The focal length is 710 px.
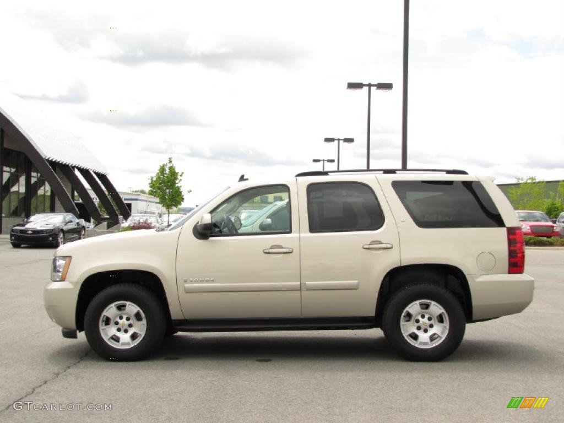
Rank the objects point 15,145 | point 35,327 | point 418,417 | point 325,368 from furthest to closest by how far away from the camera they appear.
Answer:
1. point 15,145
2. point 35,327
3. point 325,368
4. point 418,417

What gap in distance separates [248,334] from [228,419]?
4.06 metres

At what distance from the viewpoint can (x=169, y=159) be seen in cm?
7812

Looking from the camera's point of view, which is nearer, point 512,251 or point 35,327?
point 512,251

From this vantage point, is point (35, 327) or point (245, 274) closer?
point (245, 274)

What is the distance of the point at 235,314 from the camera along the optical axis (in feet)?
23.8

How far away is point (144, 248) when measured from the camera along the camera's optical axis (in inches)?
287

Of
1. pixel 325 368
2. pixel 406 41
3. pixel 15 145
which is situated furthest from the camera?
pixel 15 145

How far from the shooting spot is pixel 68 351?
790cm

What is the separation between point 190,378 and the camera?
656 cm

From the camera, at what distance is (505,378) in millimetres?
6594

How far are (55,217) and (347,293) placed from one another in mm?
25428

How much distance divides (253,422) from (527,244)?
29457 mm

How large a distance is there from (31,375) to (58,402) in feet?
3.56

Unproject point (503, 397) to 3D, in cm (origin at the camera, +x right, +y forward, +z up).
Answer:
(183, 587, -154)

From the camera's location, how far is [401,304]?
23.6ft

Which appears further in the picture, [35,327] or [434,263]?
[35,327]

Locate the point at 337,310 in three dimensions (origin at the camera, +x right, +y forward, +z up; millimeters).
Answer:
(566, 7266, -1011)

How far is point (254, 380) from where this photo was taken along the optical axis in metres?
6.51

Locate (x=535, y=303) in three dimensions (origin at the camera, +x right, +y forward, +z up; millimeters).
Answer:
(4370, 12273, -1593)

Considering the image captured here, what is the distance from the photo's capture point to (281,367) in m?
7.11

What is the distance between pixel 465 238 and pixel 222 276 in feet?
8.33

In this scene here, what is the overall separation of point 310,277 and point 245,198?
1.12 meters
